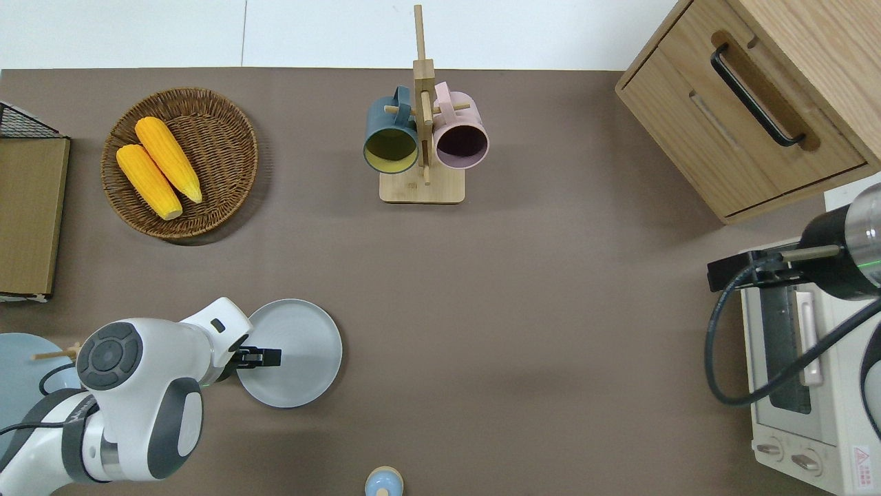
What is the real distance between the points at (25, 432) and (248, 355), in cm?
26.9
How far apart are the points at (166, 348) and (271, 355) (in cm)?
23.0
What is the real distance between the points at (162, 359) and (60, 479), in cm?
16.2
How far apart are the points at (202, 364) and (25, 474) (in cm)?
18.8
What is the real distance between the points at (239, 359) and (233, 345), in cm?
8.2
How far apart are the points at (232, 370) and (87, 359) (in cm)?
23.0
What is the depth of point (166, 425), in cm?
51.2
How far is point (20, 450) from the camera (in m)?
0.491
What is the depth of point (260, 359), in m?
0.722
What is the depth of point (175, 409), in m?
0.522
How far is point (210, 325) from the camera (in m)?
0.636
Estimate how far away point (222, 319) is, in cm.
64.2
